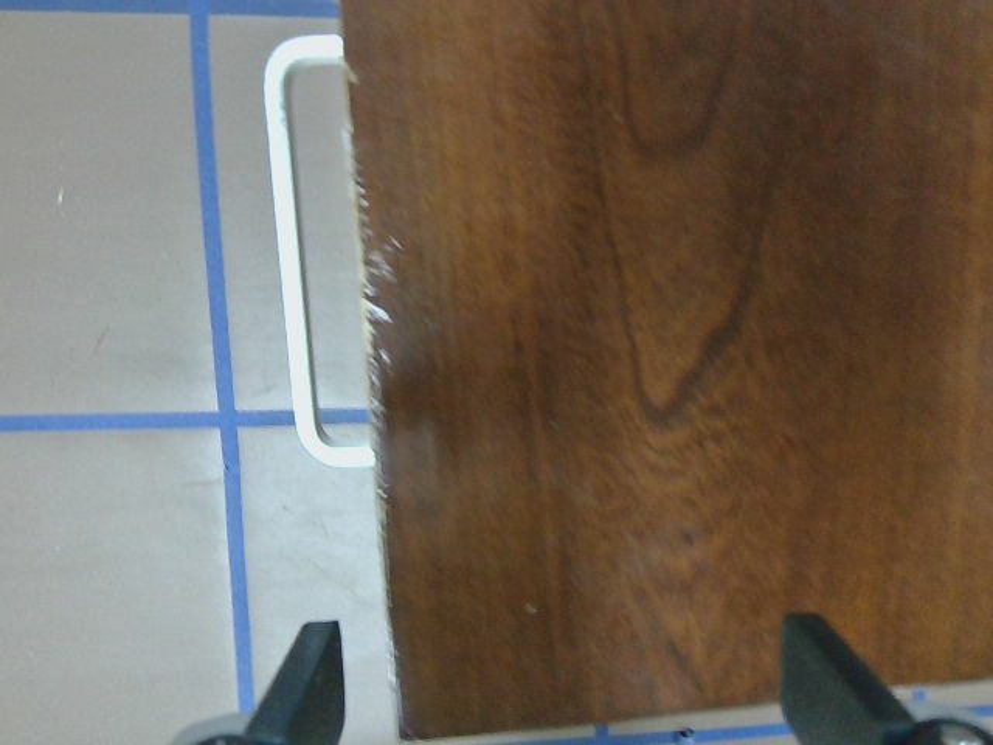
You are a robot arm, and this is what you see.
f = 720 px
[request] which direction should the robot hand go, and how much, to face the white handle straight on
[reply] 87 millimeters to the left; 167 millimeters up
